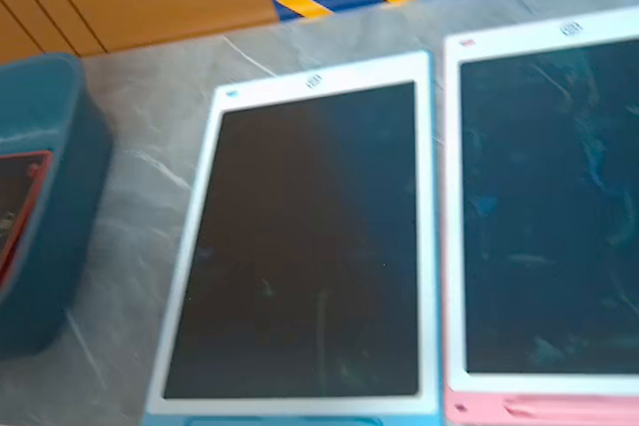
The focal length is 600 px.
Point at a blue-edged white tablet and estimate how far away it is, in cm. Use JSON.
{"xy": [296, 343], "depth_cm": 38.2}
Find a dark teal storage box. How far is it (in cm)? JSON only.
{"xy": [24, 106], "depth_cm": 54.5}
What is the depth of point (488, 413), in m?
0.326
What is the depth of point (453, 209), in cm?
39.8
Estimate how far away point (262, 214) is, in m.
0.445
